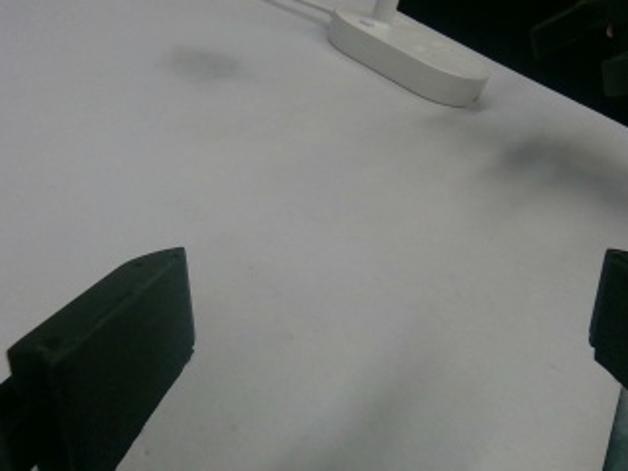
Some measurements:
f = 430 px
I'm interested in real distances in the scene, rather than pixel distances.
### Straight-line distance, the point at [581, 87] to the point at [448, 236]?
Roughly 46.5 cm.

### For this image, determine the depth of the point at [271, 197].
I'd say 24.0 cm.

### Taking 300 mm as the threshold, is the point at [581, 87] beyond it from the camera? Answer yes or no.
Yes

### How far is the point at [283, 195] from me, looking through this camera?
About 24.4 cm.

